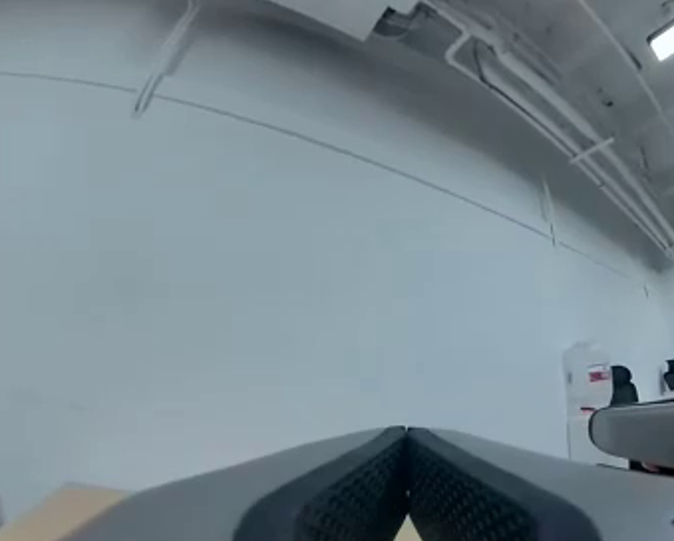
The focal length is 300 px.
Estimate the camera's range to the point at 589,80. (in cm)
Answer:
Roughly 203.8 cm
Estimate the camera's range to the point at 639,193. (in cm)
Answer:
Roughly 195.8 cm
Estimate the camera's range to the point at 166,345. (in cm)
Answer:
Roughly 90.4 cm
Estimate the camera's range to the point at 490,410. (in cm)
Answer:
Roughly 122.6 cm
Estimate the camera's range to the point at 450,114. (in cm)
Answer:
Roughly 188.2 cm
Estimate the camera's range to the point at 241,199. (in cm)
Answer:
Roughly 114.0 cm
